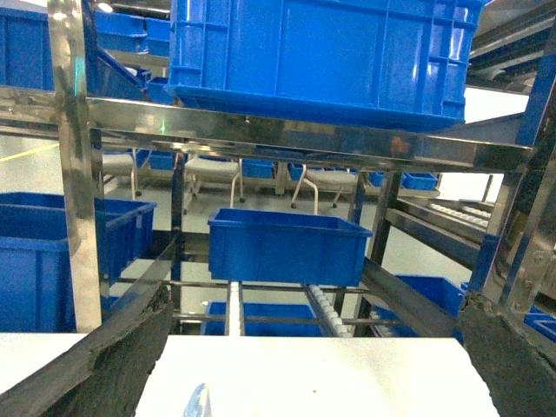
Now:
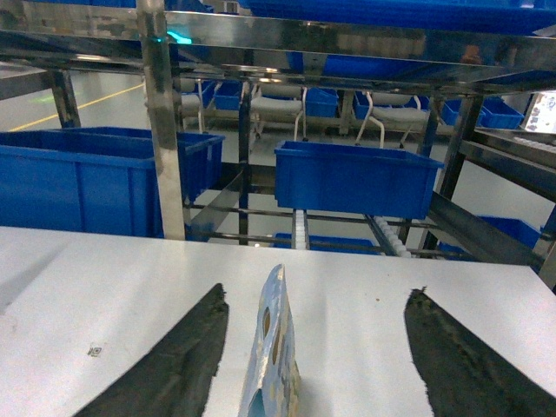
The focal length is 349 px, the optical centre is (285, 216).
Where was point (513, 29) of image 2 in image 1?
[420, 128]
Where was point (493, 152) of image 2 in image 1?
[413, 221]
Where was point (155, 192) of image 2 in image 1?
[70, 275]
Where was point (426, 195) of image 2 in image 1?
[358, 263]
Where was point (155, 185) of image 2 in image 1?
[68, 270]
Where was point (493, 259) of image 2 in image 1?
[424, 327]
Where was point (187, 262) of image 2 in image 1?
hidden
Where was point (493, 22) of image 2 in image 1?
[403, 122]
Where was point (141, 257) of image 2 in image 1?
[43, 359]
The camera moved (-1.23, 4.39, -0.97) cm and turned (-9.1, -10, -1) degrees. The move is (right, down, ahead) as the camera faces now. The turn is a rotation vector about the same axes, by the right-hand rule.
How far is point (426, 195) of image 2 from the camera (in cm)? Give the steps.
Same point in image 1: (358, 263)
Lens distortion: small
Without the rotation = (358, 263) rotated by (9.1, 10, 1) degrees = (423, 210)
Disparity in y = 210 - 195 = 15 px
Pixels from centre = 210 - 216 = -6 px
Depth = (focal length * move down - pixels from centre * move ahead) / disparity = (349 * 4.39 - (-6) * (-0.97)) / 15 = (1532.11 - 5.82) / 15 = 1526.29 / 15 = 101.8 cm
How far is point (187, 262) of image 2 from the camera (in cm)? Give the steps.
Same point in image 1: hidden, so can't triangulate
Depth by eye ~ 55.8 cm
